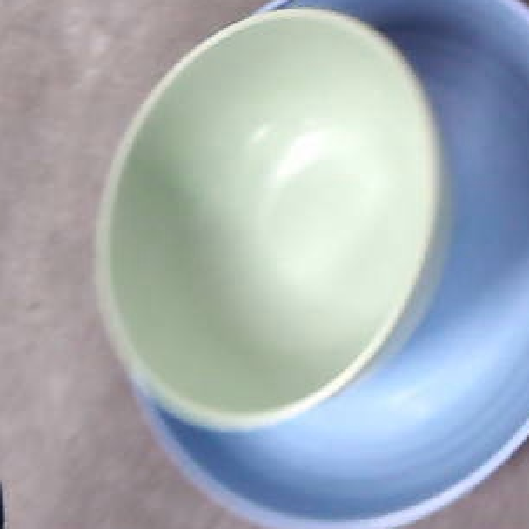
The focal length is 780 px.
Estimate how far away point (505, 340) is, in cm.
26.1
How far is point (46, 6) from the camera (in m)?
0.43
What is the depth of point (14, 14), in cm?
44.6
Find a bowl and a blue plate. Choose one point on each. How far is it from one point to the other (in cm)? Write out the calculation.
Bowl: pixel (270, 221), depth: about 32.1 cm
Blue plate: pixel (402, 442), depth: about 27.5 cm
Offset across the image: about 9.6 cm
Depth offset = 32.1 - 27.5 = 4.6 cm
Total distance = sqrt(offset across the image^2 + depth offset^2) = sqrt(9.6^2 + 4.6^2) = 10.6 cm
